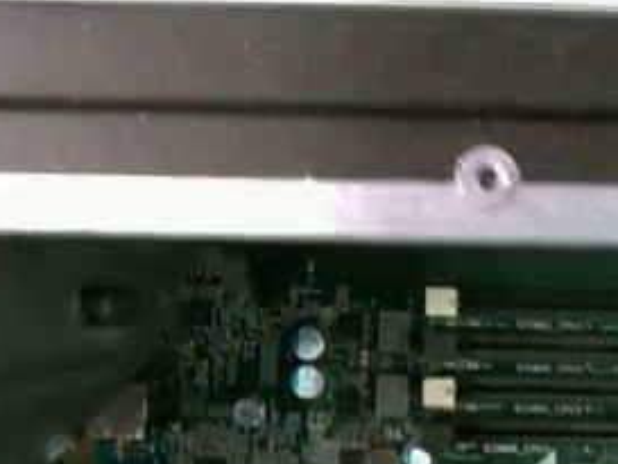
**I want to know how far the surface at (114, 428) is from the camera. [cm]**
Close to 20.0 centimetres.

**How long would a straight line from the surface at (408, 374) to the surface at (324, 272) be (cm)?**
I'd say 3.2 centimetres.

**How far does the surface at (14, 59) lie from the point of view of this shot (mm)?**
Approximately 76 millimetres.

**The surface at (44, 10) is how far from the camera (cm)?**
About 7.5 centimetres.

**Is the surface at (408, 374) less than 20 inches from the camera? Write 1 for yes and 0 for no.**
1

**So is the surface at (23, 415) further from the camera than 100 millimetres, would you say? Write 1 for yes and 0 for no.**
1

